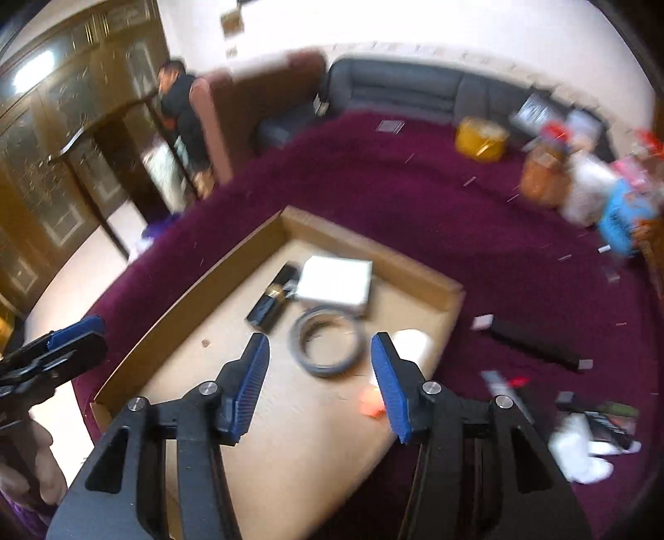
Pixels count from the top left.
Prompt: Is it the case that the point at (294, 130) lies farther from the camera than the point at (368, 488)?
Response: Yes

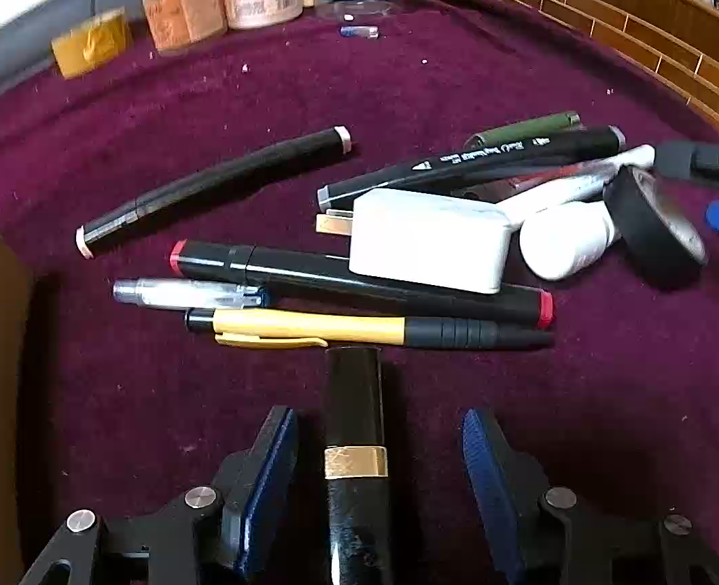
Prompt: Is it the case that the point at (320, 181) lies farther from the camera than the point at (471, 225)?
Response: Yes

